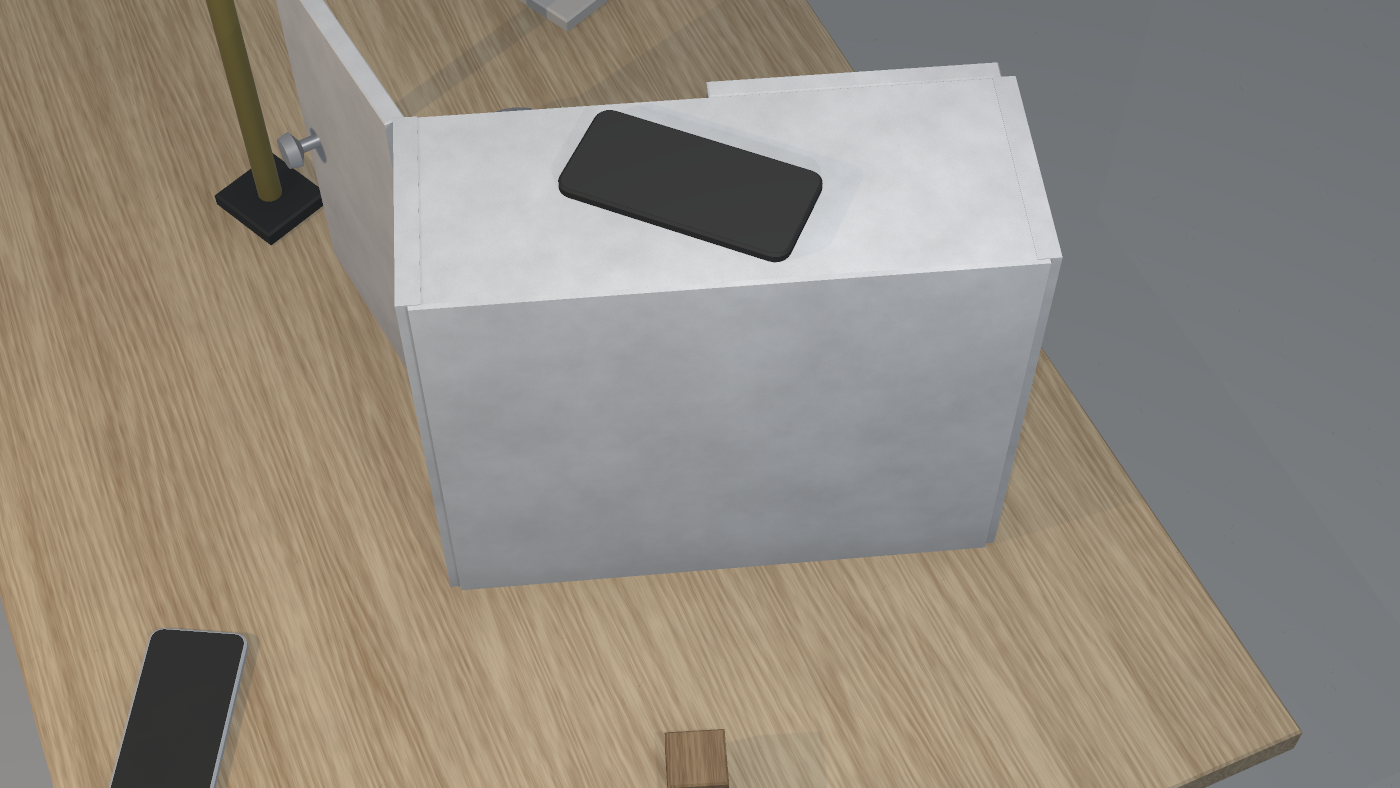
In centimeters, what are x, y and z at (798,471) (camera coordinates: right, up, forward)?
(6.8, -5.3, 136.4)

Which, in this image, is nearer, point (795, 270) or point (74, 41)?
point (795, 270)

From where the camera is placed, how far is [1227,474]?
227.9 cm

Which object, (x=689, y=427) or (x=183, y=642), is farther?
(x=183, y=642)

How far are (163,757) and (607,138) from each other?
528mm

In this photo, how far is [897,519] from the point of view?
56.27 inches

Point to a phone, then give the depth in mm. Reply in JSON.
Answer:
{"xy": [691, 185], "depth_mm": 1226}

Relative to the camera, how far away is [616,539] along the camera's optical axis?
1.415 metres

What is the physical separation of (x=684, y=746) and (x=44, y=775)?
0.997 meters

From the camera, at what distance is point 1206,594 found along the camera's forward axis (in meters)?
1.452

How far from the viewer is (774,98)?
1.280 m

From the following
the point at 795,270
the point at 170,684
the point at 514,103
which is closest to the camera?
the point at 795,270

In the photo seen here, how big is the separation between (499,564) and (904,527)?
294 millimetres

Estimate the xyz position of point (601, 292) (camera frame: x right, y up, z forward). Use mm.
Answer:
(-59, 61, 1187)

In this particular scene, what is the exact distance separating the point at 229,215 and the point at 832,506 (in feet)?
1.947

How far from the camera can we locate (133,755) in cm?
136.6

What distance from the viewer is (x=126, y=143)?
170.4cm

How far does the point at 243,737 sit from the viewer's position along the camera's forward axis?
4.539 feet
